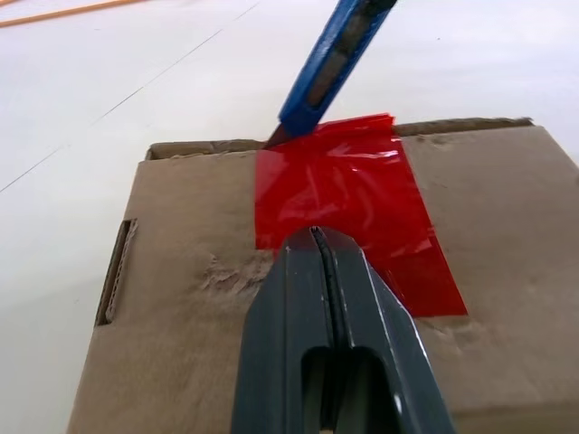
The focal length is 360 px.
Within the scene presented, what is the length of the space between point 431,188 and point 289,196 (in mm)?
46

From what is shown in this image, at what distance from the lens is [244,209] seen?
0.111 m

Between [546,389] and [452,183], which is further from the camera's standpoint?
[452,183]

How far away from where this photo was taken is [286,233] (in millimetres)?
104

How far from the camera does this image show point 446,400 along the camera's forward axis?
0.074 meters

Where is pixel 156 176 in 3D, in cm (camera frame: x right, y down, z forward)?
(-4.6, -1.4, 12.1)

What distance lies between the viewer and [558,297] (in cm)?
8.8

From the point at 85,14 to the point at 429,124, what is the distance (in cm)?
38.0

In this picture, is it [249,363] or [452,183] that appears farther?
[452,183]

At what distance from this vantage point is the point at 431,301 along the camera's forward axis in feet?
0.286

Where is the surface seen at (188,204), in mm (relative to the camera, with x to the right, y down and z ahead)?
(-32, -4, 113)

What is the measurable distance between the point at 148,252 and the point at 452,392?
8.6 cm

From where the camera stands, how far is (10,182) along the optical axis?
0.207m

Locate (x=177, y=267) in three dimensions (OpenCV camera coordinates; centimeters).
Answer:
(-3.2, 1.4, 9.9)

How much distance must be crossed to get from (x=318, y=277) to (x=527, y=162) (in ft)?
0.307

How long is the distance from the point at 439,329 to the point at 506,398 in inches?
0.73

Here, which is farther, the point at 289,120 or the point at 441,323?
the point at 289,120

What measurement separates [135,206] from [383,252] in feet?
0.257

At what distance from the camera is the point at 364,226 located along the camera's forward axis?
104 mm

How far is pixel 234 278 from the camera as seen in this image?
0.096 meters

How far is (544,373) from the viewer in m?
0.077
